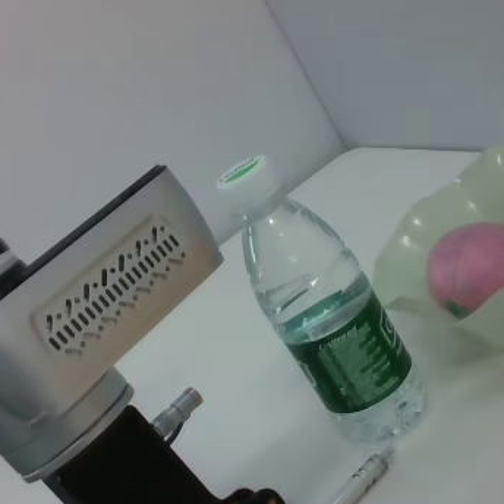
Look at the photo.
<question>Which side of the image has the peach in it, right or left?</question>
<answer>Right</answer>
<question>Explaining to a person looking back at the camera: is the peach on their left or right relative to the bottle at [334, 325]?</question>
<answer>Left</answer>
